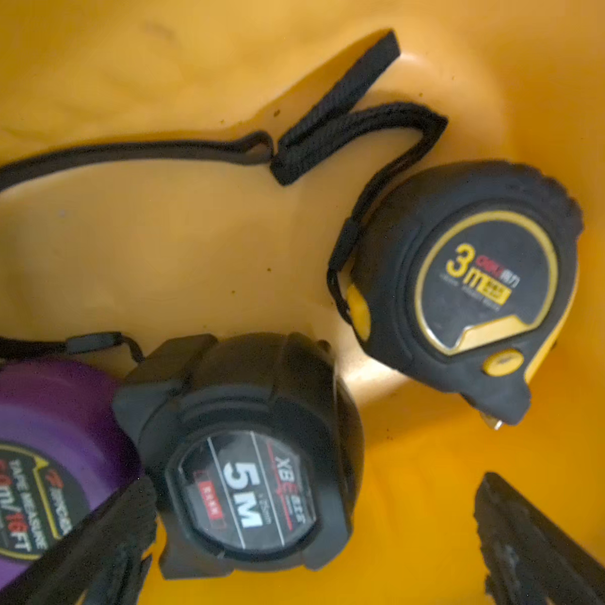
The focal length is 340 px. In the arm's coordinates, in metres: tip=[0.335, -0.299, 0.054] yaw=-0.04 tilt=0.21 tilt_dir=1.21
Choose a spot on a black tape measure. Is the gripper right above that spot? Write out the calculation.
Black tape measure: pixel (465, 267)
Spot straight below the gripper: (317, 490)
Gap right in the image ~ 0.040 m
Gap up in the image ~ 0.058 m
Image right, in the arm's axes = (cos(yaw), sin(yaw)) = (cos(-0.04), sin(-0.04)) = (0.999, -0.040)
Image up, in the arm's axes = (-sin(yaw), cos(yaw)) = (0.040, 0.999)
Move = gap right * image right + gap up * image up = 0.040 * (0.999, -0.040) + 0.058 * (0.040, 0.999) = (0.042, 0.056) m
Goal = tip + move = (0.335, -0.299) + (0.042, 0.056) = (0.377, -0.243) m
Distance to move = sqrt(0.042**2 + 0.056**2) = 0.070 m
Lined up (within 0.02 m)? 0.070 >= 0.02, so no
